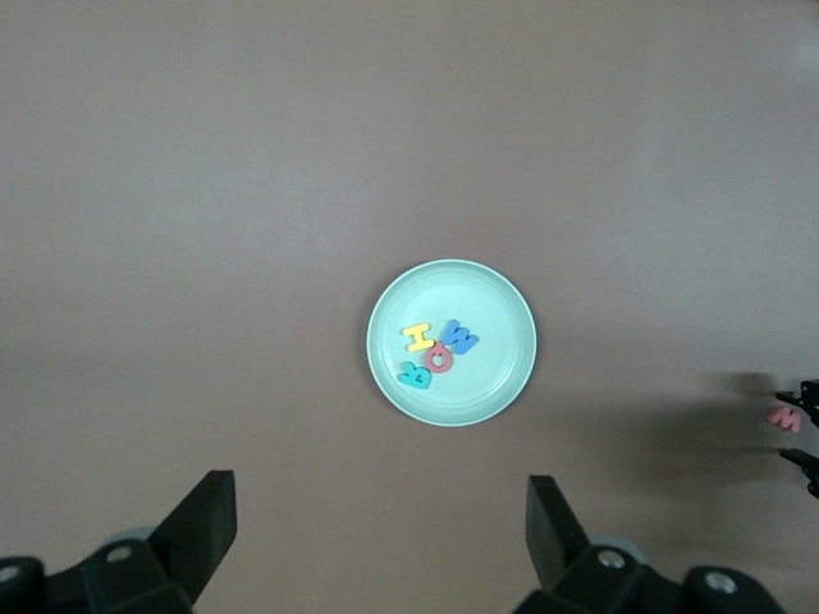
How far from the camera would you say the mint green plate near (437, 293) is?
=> 0.602 metres
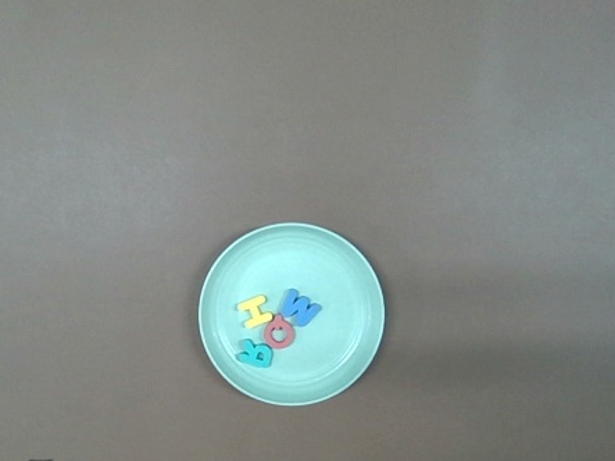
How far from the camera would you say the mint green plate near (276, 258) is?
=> 0.595 metres
